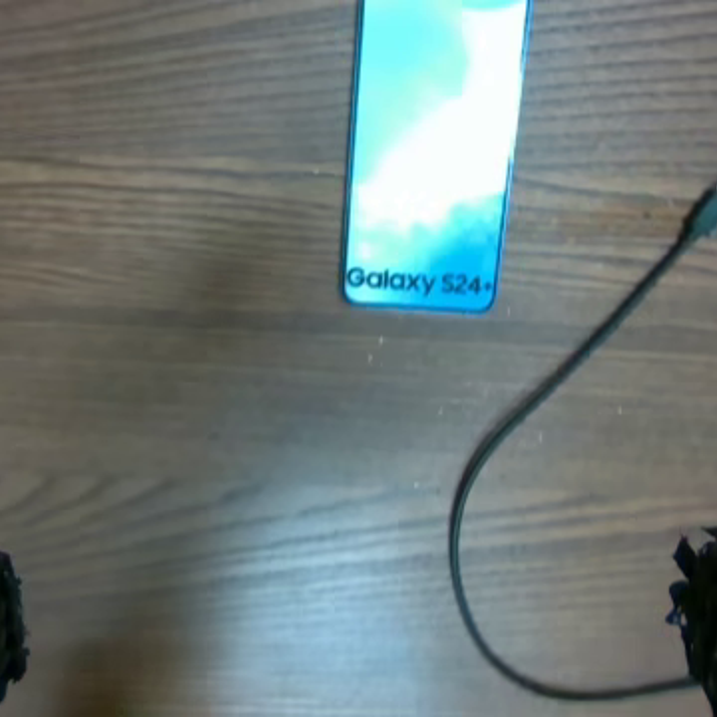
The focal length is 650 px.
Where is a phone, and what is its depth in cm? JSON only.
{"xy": [439, 46], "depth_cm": 28.8}
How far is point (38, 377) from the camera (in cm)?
33.3
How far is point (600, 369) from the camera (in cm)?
32.9
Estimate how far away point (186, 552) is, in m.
0.355
